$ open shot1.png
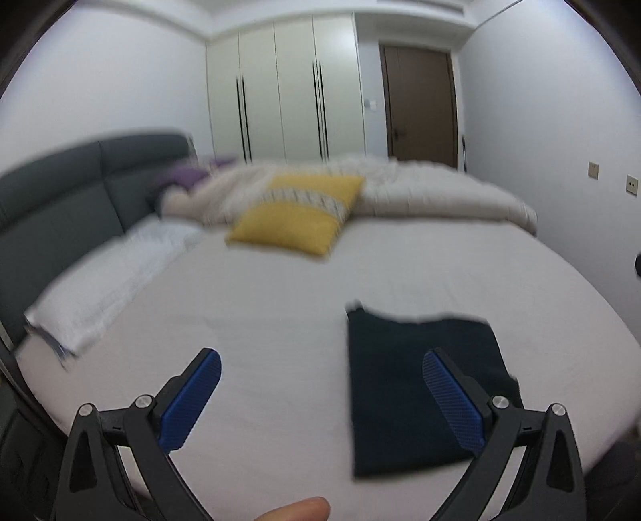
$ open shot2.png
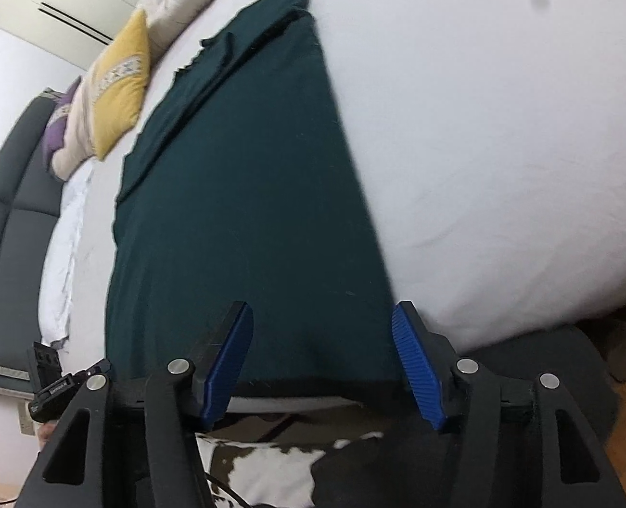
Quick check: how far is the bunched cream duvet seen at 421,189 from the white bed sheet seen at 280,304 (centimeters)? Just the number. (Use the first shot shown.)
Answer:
71
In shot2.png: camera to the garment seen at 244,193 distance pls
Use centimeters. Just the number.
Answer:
23
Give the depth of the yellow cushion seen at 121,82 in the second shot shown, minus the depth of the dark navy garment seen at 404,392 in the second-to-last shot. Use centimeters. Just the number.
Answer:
39
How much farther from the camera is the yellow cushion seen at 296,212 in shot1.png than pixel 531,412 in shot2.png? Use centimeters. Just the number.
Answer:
70
